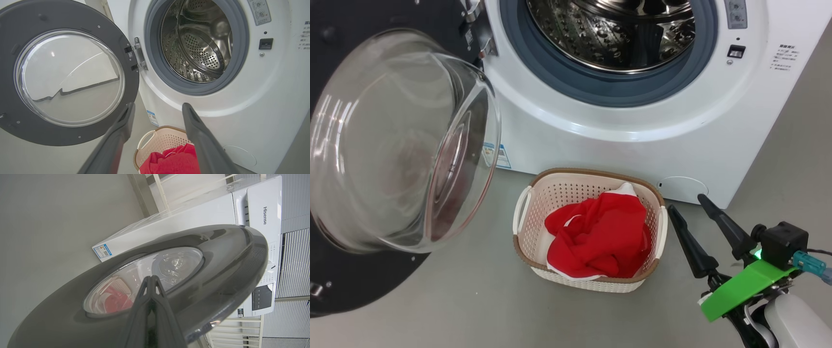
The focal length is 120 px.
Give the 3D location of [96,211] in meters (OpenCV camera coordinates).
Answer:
(-0.356, -0.288, 0.720)

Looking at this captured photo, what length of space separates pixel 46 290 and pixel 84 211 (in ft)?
1.463

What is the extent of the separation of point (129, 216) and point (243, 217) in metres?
0.836

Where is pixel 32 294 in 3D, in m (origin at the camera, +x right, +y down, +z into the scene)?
(-0.449, 0.132, 0.412)

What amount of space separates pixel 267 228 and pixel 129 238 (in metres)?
0.489

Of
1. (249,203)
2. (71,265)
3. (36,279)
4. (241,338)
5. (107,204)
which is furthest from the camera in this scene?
(241,338)

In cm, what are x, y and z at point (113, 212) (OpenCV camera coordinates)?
(-29.4, -33.0, 84.0)

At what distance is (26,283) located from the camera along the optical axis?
402mm

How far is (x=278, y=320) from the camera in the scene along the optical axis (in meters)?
1.261

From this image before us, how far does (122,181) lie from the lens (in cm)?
98.9

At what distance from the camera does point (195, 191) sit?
1021mm

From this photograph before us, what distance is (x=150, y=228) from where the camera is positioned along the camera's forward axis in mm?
464

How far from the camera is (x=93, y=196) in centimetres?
72.3

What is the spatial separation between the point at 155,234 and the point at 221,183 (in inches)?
34.46

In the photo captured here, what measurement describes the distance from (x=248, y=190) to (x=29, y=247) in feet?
2.474

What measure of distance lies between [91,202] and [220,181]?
977mm

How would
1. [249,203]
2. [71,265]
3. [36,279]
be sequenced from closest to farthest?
[249,203] < [36,279] < [71,265]

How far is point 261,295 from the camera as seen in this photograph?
463mm

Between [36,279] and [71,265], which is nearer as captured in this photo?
[36,279]

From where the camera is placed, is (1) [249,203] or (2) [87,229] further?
(2) [87,229]

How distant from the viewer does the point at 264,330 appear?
137.7cm

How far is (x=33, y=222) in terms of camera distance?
1.476ft
